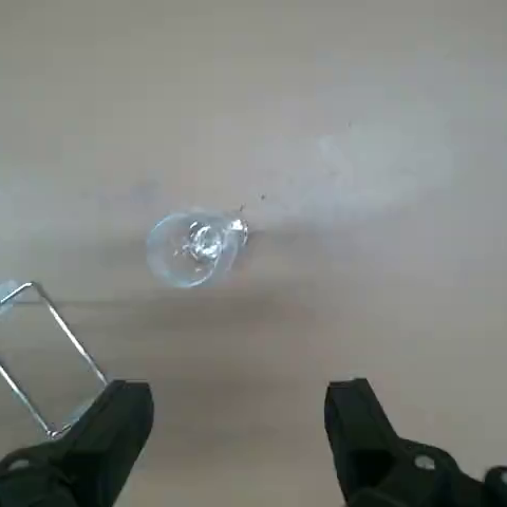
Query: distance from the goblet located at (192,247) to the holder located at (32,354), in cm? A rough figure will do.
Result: around 28 cm
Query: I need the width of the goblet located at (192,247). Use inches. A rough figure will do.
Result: around 5 in
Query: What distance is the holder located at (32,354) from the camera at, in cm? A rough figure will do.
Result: around 57 cm
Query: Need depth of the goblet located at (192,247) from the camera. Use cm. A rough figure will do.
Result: around 54 cm
